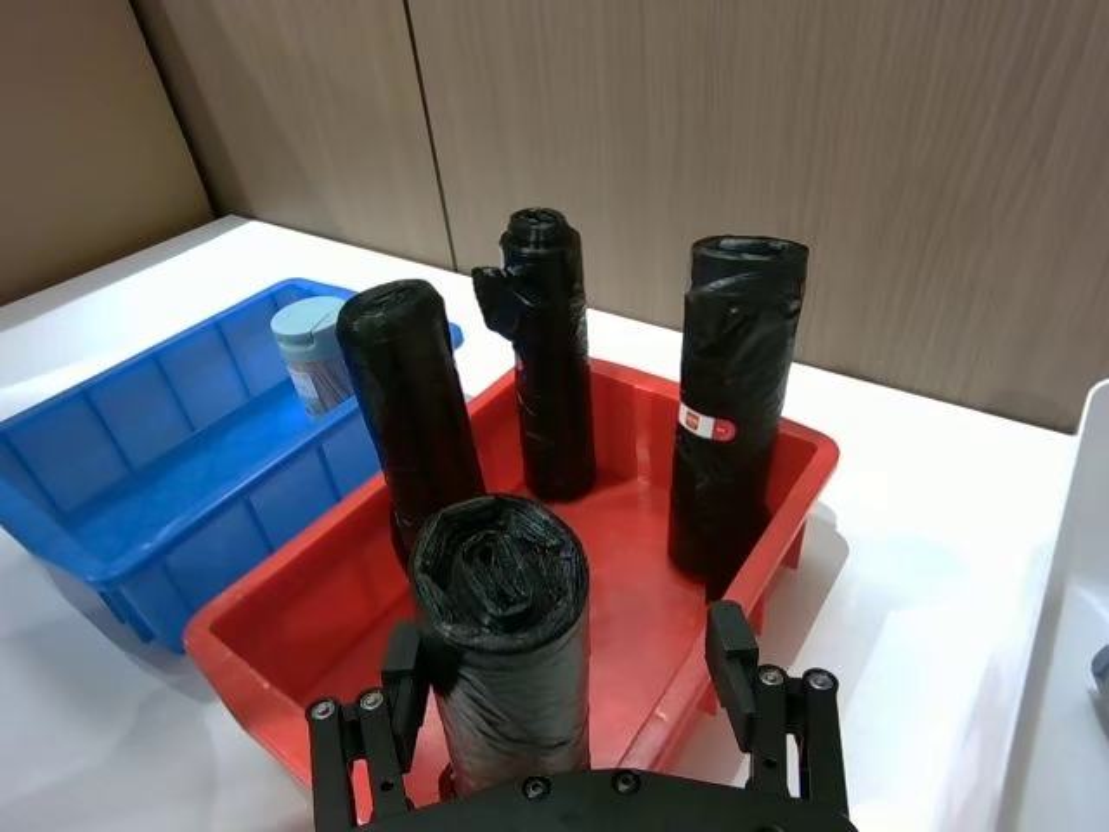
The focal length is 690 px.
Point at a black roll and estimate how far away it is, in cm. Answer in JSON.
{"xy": [501, 607], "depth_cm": 15.2}
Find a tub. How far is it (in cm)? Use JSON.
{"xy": [311, 345], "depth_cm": 41.9}
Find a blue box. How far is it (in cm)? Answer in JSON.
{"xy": [123, 503], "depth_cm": 42.5}
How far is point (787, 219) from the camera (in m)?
0.444
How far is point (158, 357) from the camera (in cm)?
43.9
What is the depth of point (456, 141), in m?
0.574
